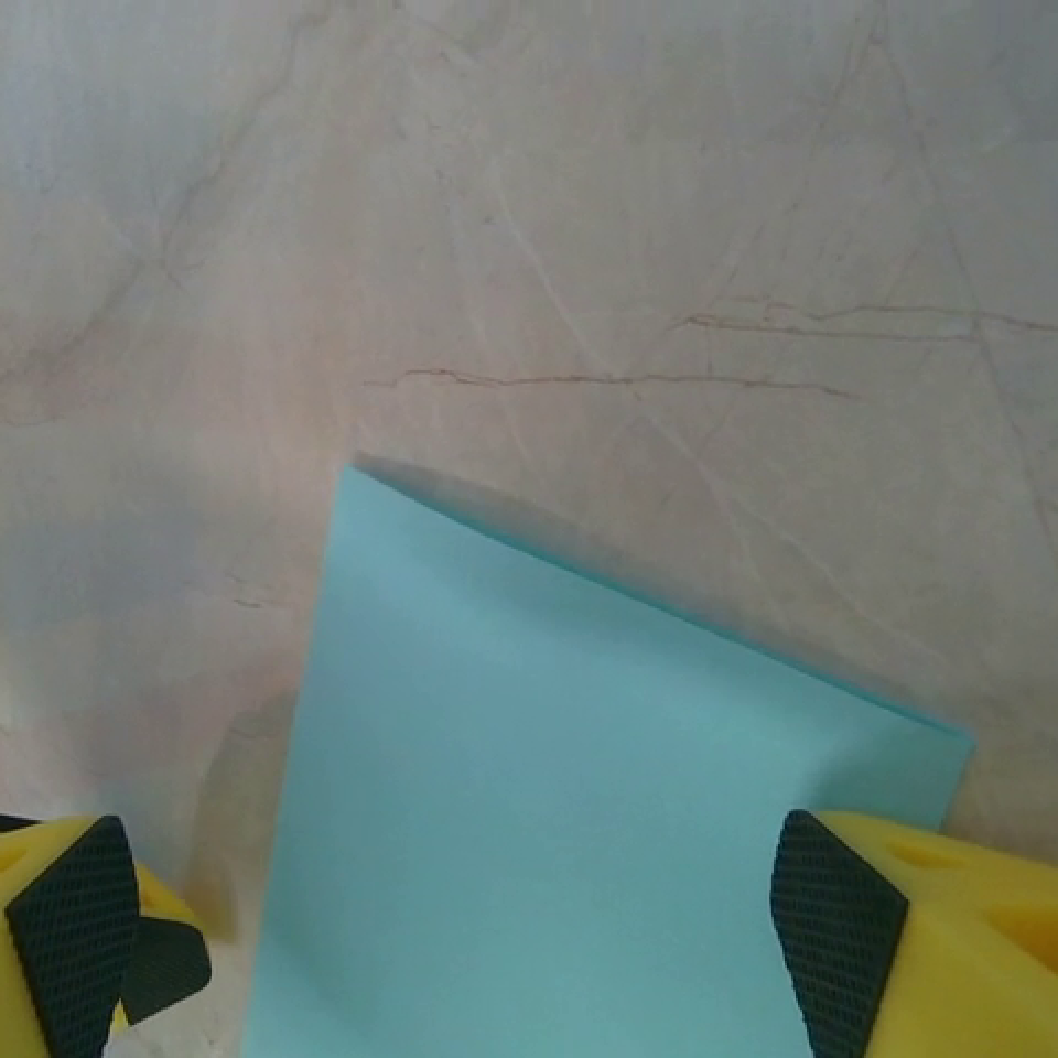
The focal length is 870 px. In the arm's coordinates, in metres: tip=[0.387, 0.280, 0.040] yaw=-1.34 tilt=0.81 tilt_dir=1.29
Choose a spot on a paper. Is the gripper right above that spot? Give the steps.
Paper: pixel (545, 772)
Where the gripper would land: (598, 783)
Offset right in the image: about -0.008 m
Offset up in the image: about 0.000 m
Image right, in the arm's axes = (cos(yaw), sin(yaw)) = (cos(-1.34), sin(-1.34)) = (0.229, -0.973)
Image up, in the arm's axes = (-sin(yaw), cos(yaw)) = (0.973, 0.229)
Move = offset right * image right + offset up * image up = -0.008 * (0.229, -0.973) + 0.000 * (0.973, 0.229) = (-0.002, 0.008) m
New position = tip + move = (0.387, 0.280) + (-0.002, 0.008) = (0.385, 0.288) m
Distance to move = sqrt((-0.002)^2 + 0.008^2) = 0.008 m
Lined up (within 0.02 m)? 0.008 < 0.02, so yes
